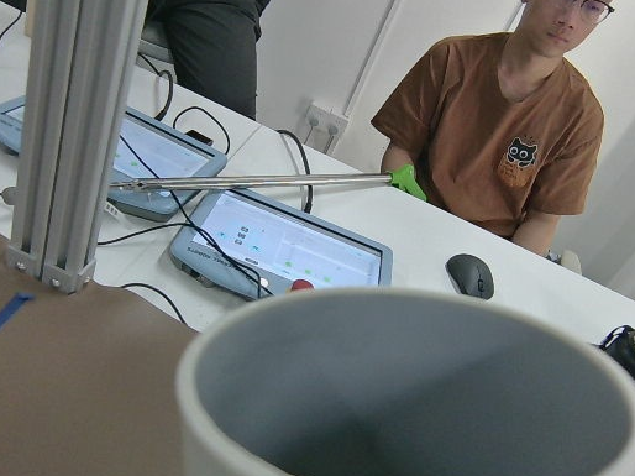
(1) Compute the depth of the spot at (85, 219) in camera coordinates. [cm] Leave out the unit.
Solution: 45.5
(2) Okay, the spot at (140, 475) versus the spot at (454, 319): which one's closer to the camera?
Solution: spot at (454, 319)
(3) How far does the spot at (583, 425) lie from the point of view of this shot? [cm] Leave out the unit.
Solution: 11.6
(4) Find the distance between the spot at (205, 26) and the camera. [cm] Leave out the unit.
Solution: 132.2
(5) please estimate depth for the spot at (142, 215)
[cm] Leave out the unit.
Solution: 77.1
